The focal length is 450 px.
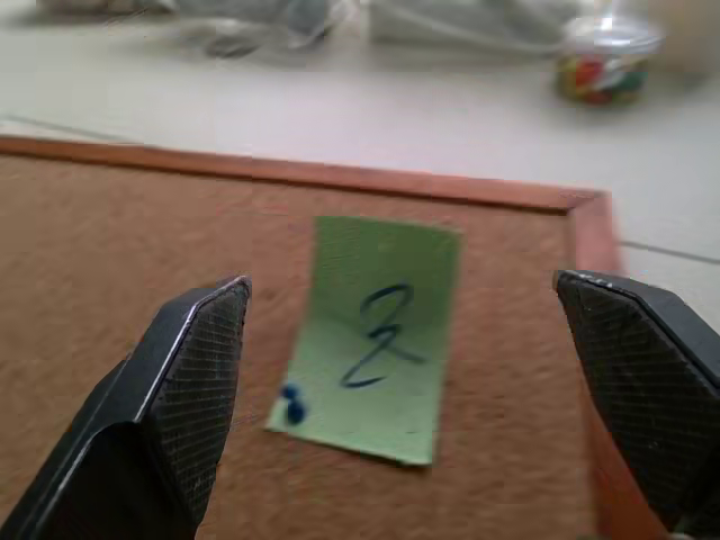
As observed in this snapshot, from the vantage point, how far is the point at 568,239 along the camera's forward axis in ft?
0.62

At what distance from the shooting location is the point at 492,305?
0.17 meters

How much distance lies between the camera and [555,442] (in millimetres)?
127

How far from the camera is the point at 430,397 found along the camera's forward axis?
14.1 cm

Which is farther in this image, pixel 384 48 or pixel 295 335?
pixel 384 48

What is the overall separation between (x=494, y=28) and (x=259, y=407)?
0.28m

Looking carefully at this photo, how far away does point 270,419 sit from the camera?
0.14m

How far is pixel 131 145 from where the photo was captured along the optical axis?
0.26 meters

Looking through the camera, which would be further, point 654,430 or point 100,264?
point 100,264

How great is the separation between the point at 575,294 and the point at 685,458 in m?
0.04

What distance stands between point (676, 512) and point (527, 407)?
0.07 m

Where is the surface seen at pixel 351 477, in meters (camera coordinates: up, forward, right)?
(-0.059, 0.126, -0.001)

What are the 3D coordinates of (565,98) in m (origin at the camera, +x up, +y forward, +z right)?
(0.107, 0.271, 0.130)

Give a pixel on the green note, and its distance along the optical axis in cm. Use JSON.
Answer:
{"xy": [378, 338], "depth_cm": 15.7}

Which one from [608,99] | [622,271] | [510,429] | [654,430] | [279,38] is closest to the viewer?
[654,430]

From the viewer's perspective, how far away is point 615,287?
0.258 feet

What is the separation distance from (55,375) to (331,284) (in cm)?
10.8

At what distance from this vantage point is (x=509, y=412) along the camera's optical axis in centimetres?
13.5

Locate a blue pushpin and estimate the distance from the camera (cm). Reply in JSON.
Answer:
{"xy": [291, 405], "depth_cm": 14.3}
